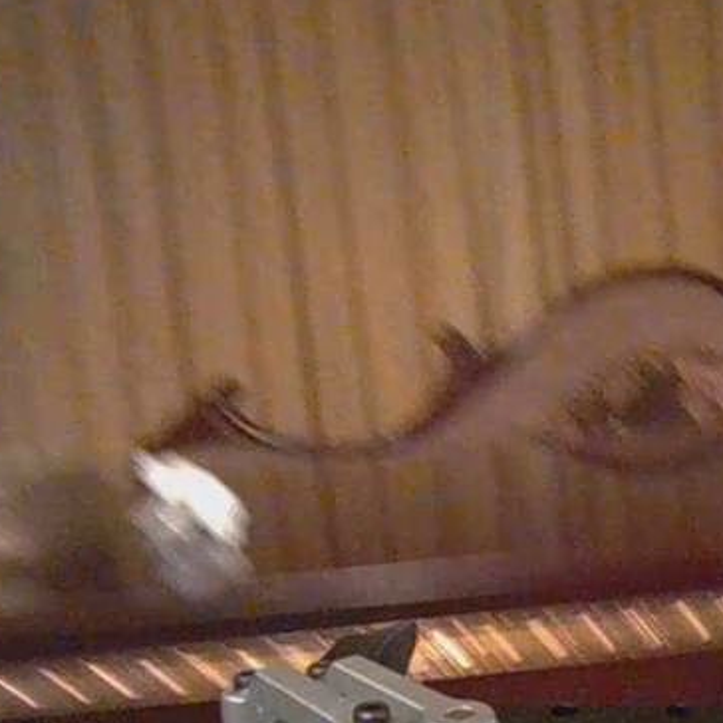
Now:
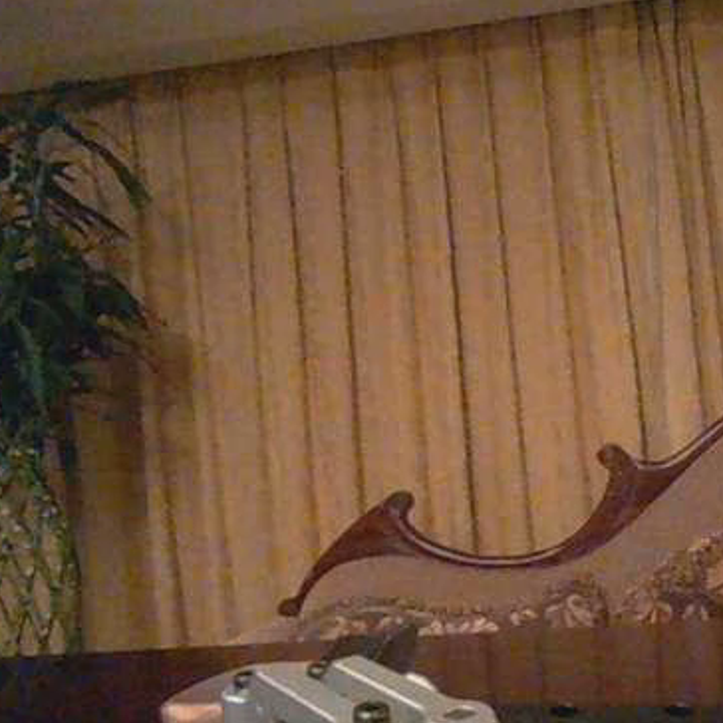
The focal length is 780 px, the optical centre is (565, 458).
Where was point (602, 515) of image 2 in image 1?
[443, 401]
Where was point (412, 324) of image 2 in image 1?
[241, 208]
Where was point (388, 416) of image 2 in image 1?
[219, 307]
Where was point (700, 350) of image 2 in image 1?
[543, 242]
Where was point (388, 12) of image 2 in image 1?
out of view
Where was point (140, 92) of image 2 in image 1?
out of view
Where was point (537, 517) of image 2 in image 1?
[382, 411]
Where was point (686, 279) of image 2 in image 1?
[529, 168]
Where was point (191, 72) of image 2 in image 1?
out of view
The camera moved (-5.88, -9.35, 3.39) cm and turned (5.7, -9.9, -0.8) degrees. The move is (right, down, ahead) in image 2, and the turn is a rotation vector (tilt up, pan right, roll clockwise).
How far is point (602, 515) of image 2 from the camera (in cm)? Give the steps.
Match in image 1: (443, 401)
Lens distortion: small
Corrected for the turn = (443, 401) rotated by (-5.7, 9.9, 0.8) degrees = (579, 478)
Disparity in y = 478 - 515 = -37 px
Pixels from centre = 478 - 458 = 20 px
Depth = (focal length * move down - pixels from centre * move ahead) / disparity = (780 * (-9.35) - 20 * 3.39) / (-37) = (-7293 - 67.8) / (-37) = -7360.8 / (-37) = 198.9 cm
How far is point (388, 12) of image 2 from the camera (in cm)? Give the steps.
Match in image 1: out of view, so can't triangulate
Estimated depth ≈ 231.3 cm
